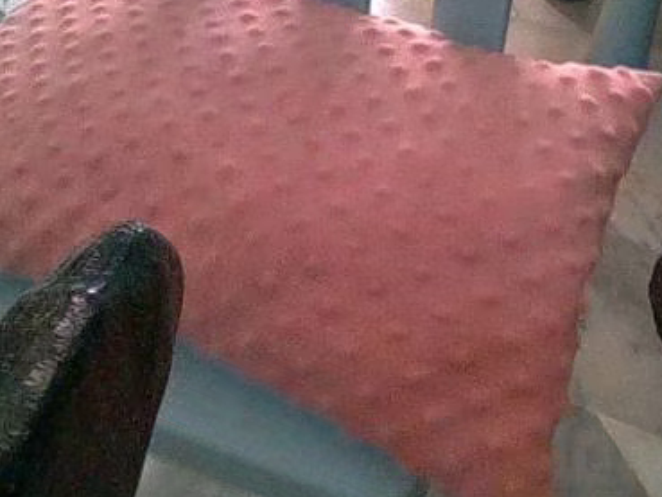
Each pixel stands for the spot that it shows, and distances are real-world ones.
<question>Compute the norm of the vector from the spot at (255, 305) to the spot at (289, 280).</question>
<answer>1.8 centimeters</answer>
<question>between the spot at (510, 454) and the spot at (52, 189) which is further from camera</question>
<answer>the spot at (52, 189)</answer>
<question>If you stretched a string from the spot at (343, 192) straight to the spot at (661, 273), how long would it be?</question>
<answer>21.9 centimeters</answer>
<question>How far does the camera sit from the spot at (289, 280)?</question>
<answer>30.3 centimeters</answer>
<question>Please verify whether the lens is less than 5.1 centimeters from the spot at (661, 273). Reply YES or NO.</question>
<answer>NO</answer>
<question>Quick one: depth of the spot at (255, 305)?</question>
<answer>30.7 centimeters</answer>
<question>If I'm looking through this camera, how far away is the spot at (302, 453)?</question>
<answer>32.4 centimeters</answer>
